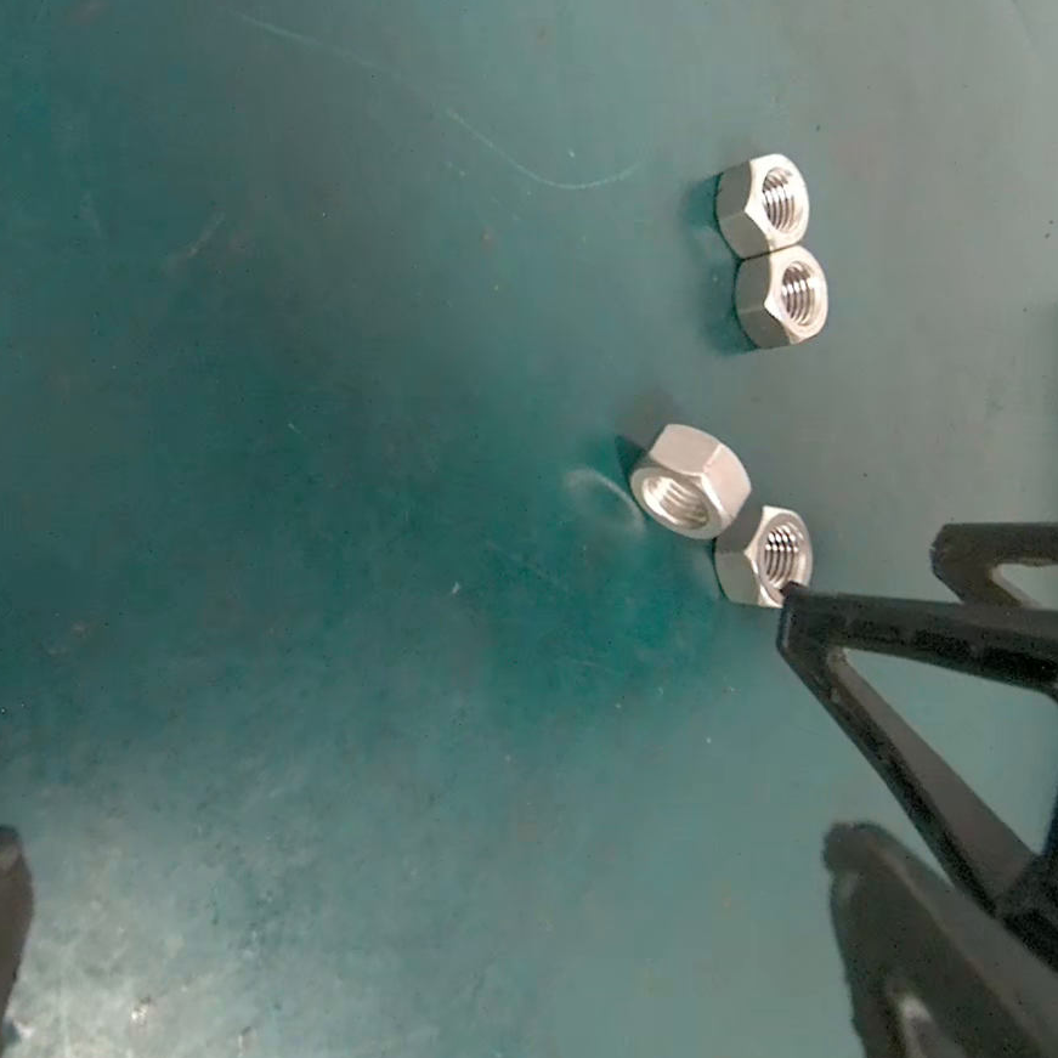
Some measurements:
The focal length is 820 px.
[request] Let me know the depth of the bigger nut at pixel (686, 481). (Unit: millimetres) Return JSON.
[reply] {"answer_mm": 180}
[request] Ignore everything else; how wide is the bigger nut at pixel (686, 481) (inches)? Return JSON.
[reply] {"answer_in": 0.9}
